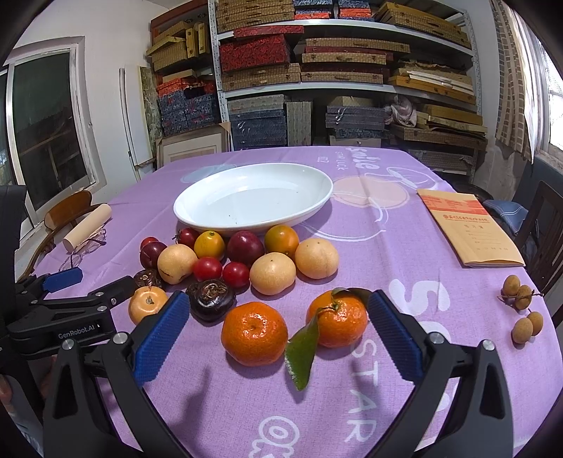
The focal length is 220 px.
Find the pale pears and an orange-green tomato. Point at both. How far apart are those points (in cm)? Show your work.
Pale pears: pixel (273, 274), depth ≈ 19.0 cm
Orange-green tomato: pixel (282, 240), depth ≈ 22.4 cm
Offset in the image plane ≈ 3.0 cm
Depth offset = 22.4 - 19.0 = 3.4 cm
Total distance = sqrt(offset in the image plane^2 + depth offset^2) = sqrt(3.0^2 + 3.4^2) = 4.5 cm
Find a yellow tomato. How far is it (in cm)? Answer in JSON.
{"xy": [209, 244], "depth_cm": 22.8}
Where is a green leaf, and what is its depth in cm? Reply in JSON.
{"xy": [301, 349], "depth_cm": 11.8}
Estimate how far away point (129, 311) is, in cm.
15.5
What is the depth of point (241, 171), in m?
0.439
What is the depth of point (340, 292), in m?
0.150
